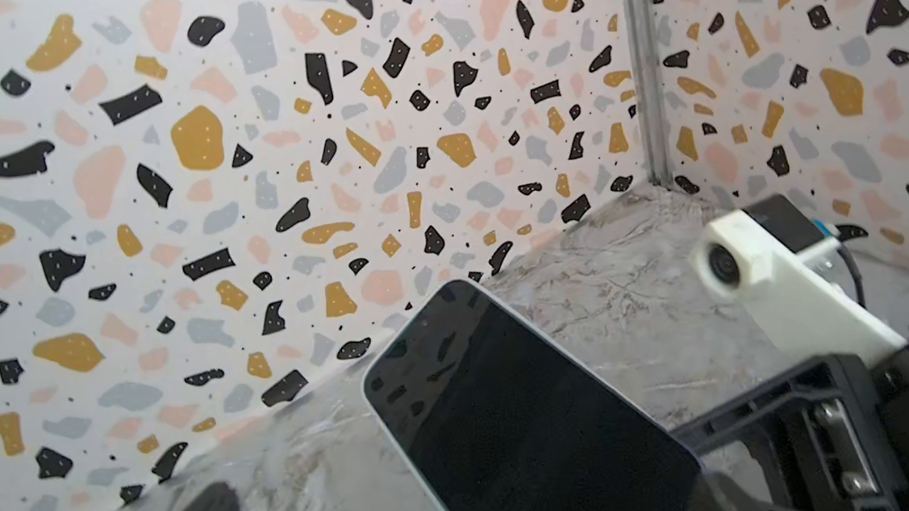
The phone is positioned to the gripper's right.
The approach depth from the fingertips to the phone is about 7.0 centimetres.
